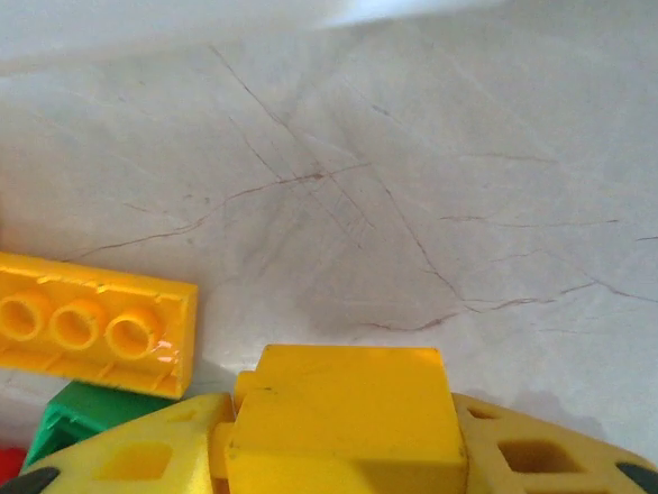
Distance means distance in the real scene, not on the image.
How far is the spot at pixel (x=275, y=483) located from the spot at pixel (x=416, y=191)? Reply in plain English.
I'd say 7.8 centimeters.
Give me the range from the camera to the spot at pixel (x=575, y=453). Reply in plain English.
That's 6.7 centimeters.
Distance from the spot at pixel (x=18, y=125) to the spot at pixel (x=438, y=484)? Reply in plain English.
About 13.4 centimeters apart.
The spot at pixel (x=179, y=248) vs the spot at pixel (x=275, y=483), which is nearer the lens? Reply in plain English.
Closer: the spot at pixel (x=275, y=483)
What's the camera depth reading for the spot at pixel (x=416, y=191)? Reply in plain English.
Estimated at 11.8 centimeters.
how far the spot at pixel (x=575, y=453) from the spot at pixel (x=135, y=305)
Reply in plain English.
Close to 10.6 centimeters.
